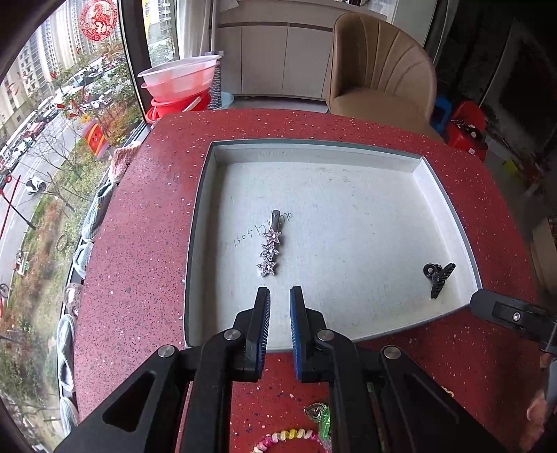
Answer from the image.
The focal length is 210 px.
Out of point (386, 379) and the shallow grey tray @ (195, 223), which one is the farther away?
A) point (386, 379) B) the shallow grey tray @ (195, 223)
B
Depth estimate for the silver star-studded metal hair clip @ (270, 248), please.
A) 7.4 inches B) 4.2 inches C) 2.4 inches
A
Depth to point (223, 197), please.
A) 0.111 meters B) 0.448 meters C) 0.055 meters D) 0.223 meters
D
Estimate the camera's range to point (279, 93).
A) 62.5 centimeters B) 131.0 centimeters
B
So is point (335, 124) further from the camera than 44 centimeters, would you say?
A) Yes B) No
B
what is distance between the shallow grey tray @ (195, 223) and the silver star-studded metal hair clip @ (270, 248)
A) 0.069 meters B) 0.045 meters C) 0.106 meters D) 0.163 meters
A
